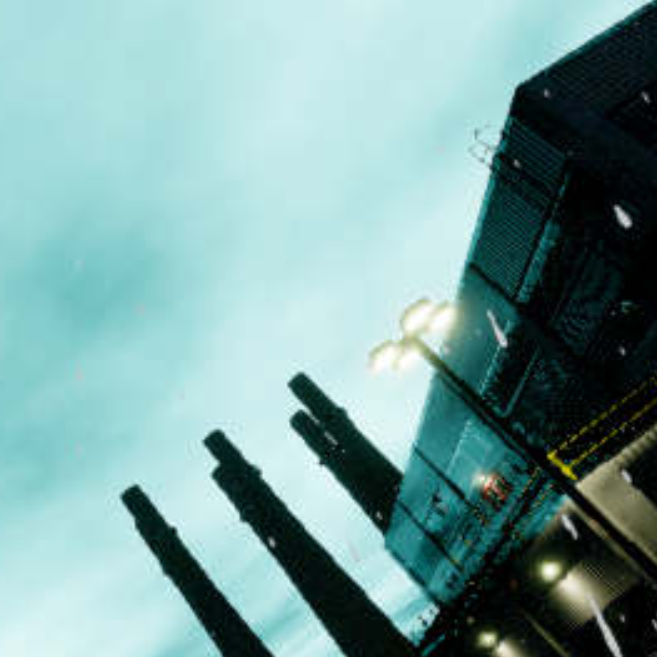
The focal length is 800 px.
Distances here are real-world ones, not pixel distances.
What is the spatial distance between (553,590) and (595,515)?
6.42 meters

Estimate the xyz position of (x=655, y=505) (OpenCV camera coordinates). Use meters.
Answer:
(7.25, 4.22, 19.00)

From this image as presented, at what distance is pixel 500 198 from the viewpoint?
29787 millimetres

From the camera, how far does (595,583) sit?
2100cm

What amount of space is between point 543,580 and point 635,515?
5618 millimetres

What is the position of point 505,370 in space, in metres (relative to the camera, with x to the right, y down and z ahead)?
(7.15, 2.16, 35.14)

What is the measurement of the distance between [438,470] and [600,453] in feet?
60.5

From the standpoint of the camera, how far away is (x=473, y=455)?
41381 mm

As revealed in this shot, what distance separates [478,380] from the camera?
37038 millimetres

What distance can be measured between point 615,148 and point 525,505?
725 inches

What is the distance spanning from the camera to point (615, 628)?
2163 centimetres

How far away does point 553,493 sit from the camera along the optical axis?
119 ft

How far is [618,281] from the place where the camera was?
27.3m

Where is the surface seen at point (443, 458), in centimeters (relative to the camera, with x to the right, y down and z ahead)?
(596, 739, 4399)

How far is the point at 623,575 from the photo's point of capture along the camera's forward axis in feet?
64.9

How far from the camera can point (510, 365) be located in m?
34.7
